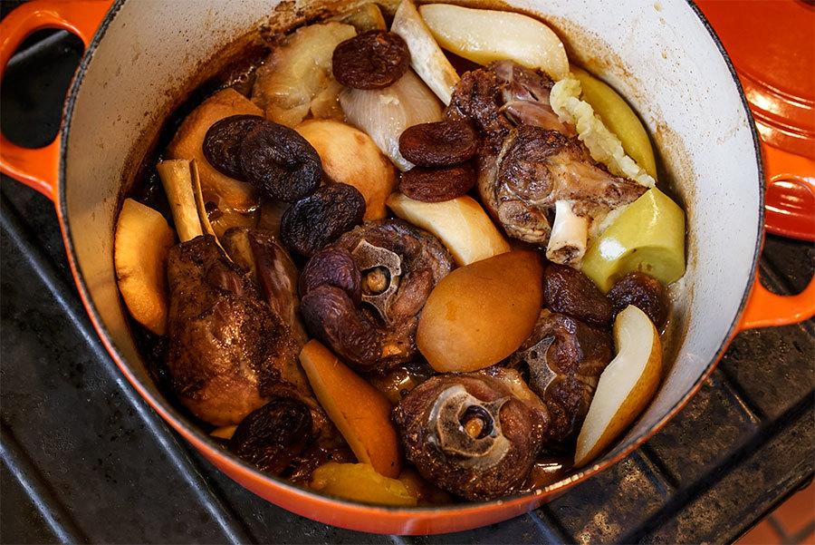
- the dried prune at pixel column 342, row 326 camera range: 17 inches.
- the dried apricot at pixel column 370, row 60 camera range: 19 inches.
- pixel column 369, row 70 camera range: 19 inches.
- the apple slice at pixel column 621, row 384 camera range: 17 inches.
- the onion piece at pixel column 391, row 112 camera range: 19 inches.
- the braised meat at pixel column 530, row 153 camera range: 18 inches.
